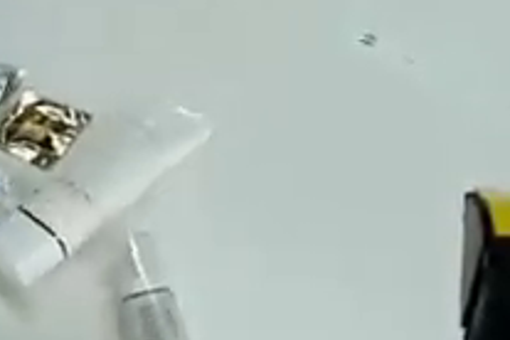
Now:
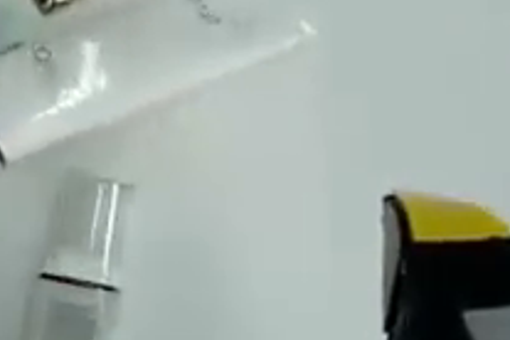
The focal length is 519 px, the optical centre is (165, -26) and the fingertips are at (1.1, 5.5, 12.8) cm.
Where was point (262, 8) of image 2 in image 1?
[184, 118]
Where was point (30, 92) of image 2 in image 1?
[69, 204]
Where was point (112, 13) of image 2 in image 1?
[93, 151]
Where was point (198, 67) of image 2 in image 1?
[160, 162]
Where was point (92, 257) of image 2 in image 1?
[147, 275]
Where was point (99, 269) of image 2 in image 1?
[155, 281]
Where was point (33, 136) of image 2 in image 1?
[80, 231]
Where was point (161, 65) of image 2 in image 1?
[138, 167]
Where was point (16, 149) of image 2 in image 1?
[72, 242]
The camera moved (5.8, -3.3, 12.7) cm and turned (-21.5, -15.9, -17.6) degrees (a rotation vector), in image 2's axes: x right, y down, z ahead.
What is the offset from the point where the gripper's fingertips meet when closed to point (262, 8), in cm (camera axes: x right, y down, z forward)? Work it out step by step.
Match in image 1: (184, 118)
Lens distortion: too large to triangulate
Estimated depth ≈ 25.1 cm
Right of the camera = (x - centre x) × depth / focal length = (262 - 165) × 25.1 / 519 = 4.7 cm
Down from the camera = (y - centre y) × depth / focal length = (8 - (-26)) × 25.1 / 519 = 1.6 cm
Offset = (right, down, depth) - fingertips = (4.7, 1.6, 25.1) - (1.1, 5.5, 12.8) = (3.6, -3.9, 12.3) cm
Between the fingers? no
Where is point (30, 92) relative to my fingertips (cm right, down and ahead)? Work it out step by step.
Match in image 1: (69, 204)
Lens distortion: too large to triangulate
Estimated depth ≈ 19.3 cm
Right of the camera ≈ -5.2 cm
Down from the camera ≈ 4.6 cm
Offset = (right, down, depth) - fingertips = (-5.2, 4.6, 19.3) - (1.1, 5.5, 12.8) = (-6.3, -0.9, 6.5) cm
Between the fingers? no
